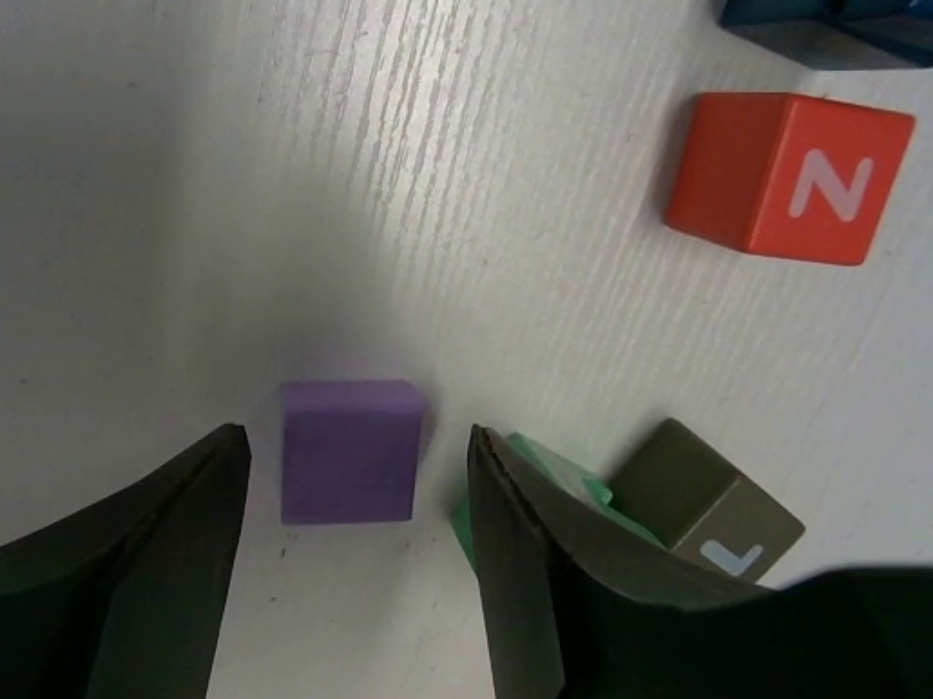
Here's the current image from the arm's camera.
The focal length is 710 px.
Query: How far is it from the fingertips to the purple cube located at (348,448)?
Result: 4 millimeters
